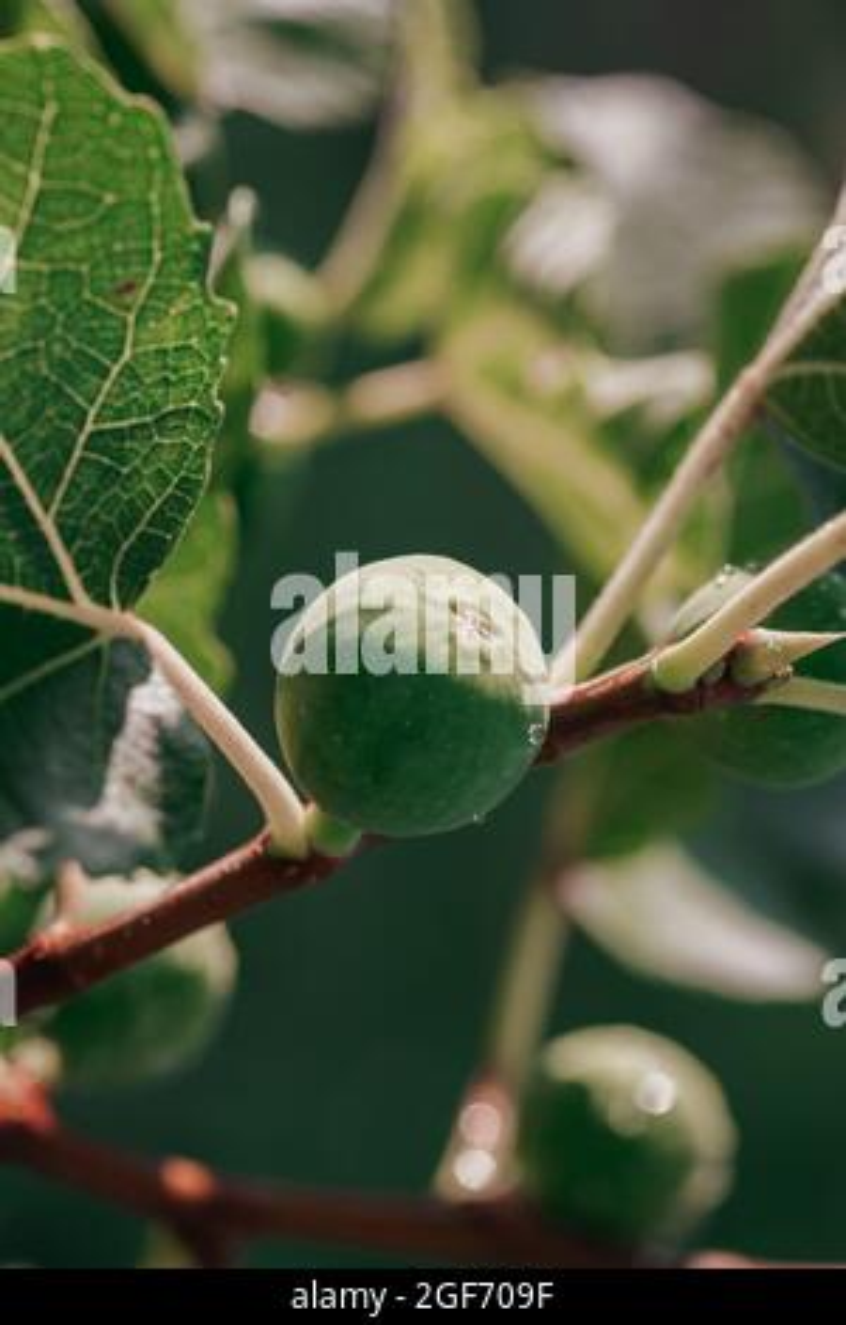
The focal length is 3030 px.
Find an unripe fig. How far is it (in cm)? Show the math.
Location: (413, 697)
Opposite edges: (351, 824), (472, 570)
Span in pixels = sqrt((472 - 351)^2 + (824 - 570)^2) = 281 px
Real span ≈ 3.0 cm
Depth = focal length * real span / span in pixels = 3030 * 3.0 / 281 = 32.3 cm
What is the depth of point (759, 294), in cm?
47.9
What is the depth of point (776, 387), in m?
0.38
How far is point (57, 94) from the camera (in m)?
0.33
